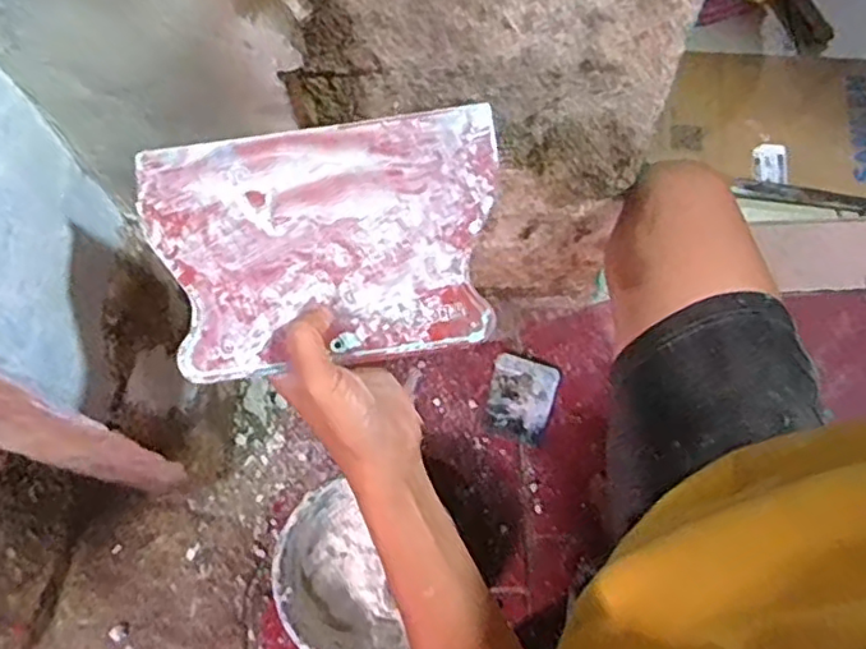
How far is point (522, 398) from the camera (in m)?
0.87
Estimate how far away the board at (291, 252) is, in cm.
42.0
